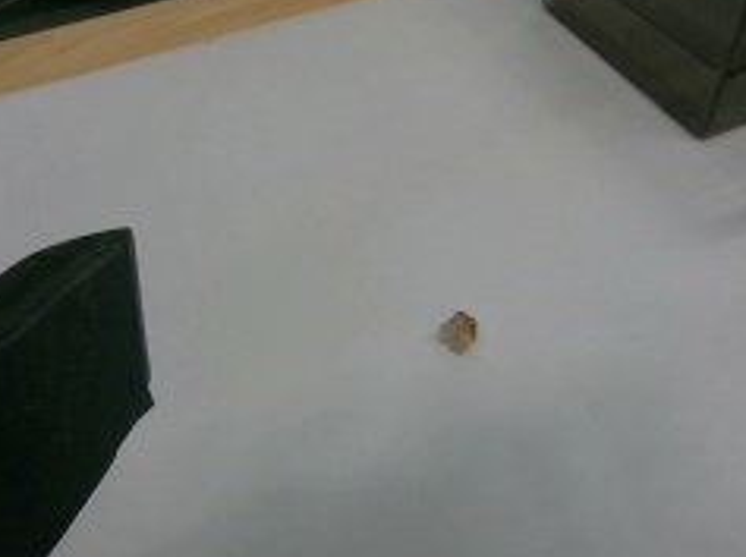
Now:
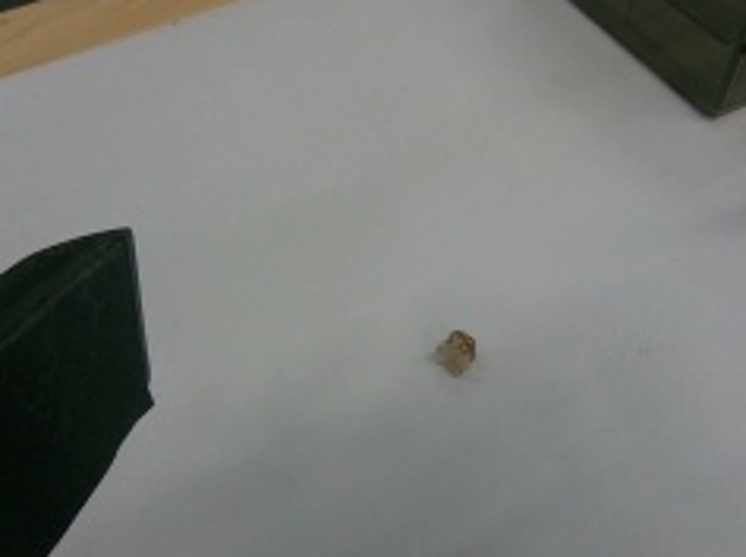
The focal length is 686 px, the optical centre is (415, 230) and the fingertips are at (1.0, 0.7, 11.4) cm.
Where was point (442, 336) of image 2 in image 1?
[444, 317]
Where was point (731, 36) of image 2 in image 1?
[719, 61]
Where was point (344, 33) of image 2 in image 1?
[363, 55]
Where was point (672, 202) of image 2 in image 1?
[663, 212]
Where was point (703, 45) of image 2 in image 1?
[696, 73]
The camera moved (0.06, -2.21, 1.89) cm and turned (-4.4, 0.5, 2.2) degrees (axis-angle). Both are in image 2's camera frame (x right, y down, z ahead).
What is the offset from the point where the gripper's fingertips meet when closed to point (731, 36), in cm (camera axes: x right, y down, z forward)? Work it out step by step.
Same point in image 1: (719, 61)
Lens distortion: small
Corrected for the turn = (719, 61) rotated by (4.4, -0.5, -2.2) degrees = (711, -7)
Disparity in y = -7 - 36 = -43 px
Pixels from centre = -7 - 230 = -237 px
Depth = (focal length * move down - pixels from centre * move ahead) / disparity = (686 * (-2.21) - (-237) * 1.89) / (-43) = (-1516.06 - (-447.93)) / (-43) = -1068.13 / (-43) = 24.8 cm
Right of the camera = (x - centre x) * depth / focal length = (731 - 415) * 24.8 / 686 = 11.4 cm
Down from the camera = (y - centre y) * depth / focal length = (36 - 230) * 24.8 / 686 = -7.0 cm
From the fingertips = (right, down, depth) - fingertips = (11.4, -7.0, 24.8) - (1.0, 0.7, 11.4) = (10.4, -7.7, 13.4) cm
If I closed now, would that point be between the fingertips? no
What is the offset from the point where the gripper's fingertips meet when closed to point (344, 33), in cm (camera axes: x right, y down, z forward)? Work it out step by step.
Same point in image 1: (363, 55)
Lens distortion: small
Corrected for the turn = (363, 55) rotated by (4.4, -0.5, -2.2) degrees = (348, 0)
Disparity in y = 0 - 33 = -33 px
Pixels from centre = 0 - 230 = -230 px
Depth = (focal length * move down - pixels from centre * move ahead) / disparity = (686 * (-2.21) - (-230) * 1.89) / (-33) = (-1516.06 - (-434.7)) / (-33) = -1081.36 / (-33) = 32.8 cm
Right of the camera = (x - centre x) * depth / focal length = (344 - 415) * 32.8 / 686 = -3.4 cm
Down from the camera = (y - centre y) * depth / focal length = (33 - 230) * 32.8 / 686 = -9.4 cm
From the fingertips = (right, down, depth) - fingertips = (-3.4, -9.4, 32.8) - (1.0, 0.7, 11.4) = (-4.4, -10.1, 21.4) cm
If I closed now, would that point be between the fingertips? no
